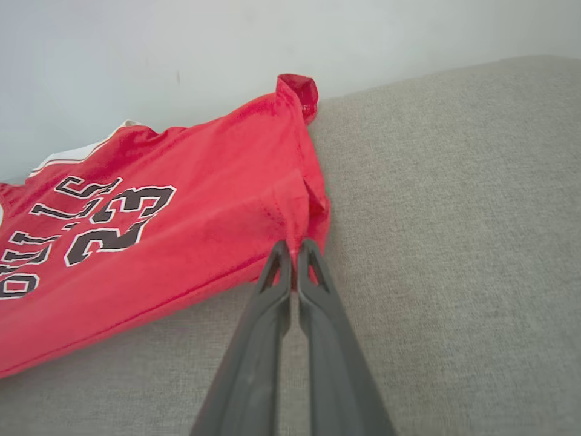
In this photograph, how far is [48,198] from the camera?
12.62 inches

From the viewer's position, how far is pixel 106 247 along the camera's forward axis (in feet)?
0.83

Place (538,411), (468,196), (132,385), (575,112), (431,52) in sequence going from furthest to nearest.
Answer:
(431,52) > (575,112) > (468,196) > (132,385) > (538,411)

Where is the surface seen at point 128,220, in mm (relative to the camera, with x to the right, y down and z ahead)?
(-145, 2, 274)

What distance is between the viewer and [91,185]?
0.33m

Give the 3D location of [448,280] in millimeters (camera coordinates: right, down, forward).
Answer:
(95, 38, 172)

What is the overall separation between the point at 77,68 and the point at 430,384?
1.991ft

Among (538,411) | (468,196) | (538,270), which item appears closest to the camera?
(538,411)

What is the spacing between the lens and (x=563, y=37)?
1.409 feet

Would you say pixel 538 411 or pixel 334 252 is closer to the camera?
pixel 538 411

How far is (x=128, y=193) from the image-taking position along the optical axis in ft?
1.01

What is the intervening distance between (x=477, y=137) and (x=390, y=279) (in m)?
0.15

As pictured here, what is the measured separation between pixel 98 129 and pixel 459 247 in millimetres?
609

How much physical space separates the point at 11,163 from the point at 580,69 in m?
0.90

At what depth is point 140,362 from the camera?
19.2 centimetres

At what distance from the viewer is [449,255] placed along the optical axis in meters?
0.18

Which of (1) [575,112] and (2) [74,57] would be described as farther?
(2) [74,57]

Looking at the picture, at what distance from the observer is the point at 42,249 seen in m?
0.28

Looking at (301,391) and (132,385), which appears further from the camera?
(132,385)

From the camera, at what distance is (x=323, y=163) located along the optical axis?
266 millimetres

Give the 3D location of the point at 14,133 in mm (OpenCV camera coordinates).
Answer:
(-500, -153, 560)

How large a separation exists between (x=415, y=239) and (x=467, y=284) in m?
0.04

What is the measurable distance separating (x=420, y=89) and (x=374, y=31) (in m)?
0.18
